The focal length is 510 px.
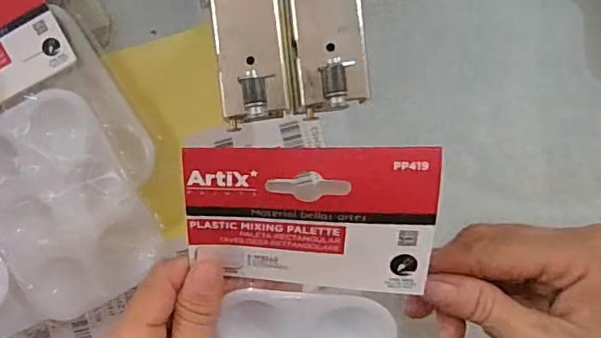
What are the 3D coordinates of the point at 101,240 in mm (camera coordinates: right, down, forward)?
(-117, 42, 283)

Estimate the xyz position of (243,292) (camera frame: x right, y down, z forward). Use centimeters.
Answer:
(-2.7, 5.6, 23.2)

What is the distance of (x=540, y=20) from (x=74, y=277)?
11.69 inches

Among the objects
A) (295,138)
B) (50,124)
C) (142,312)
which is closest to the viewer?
(142,312)

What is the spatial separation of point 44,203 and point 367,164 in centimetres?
18.4

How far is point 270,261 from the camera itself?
0.739 ft

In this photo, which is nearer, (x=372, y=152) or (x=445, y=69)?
(x=372, y=152)

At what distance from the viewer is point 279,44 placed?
0.638ft

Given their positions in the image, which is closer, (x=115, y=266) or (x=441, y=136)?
(x=115, y=266)

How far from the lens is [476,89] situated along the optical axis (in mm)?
317

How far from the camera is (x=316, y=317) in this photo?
240mm

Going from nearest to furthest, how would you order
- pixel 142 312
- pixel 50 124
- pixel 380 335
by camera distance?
1. pixel 142 312
2. pixel 380 335
3. pixel 50 124

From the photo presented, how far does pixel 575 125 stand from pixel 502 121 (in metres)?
0.04

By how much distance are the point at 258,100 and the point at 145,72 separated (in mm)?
133

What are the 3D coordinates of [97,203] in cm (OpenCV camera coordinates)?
(-11.8, 2.0, 28.1)

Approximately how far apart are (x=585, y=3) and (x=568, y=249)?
0.503 ft

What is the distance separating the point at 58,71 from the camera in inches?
10.85

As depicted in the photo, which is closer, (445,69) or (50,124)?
(50,124)

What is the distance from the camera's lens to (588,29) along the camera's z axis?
315mm

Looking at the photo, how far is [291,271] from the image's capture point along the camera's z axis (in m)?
0.23

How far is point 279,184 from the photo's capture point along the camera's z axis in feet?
0.68

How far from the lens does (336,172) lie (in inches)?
8.12

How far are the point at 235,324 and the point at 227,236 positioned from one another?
4.7cm
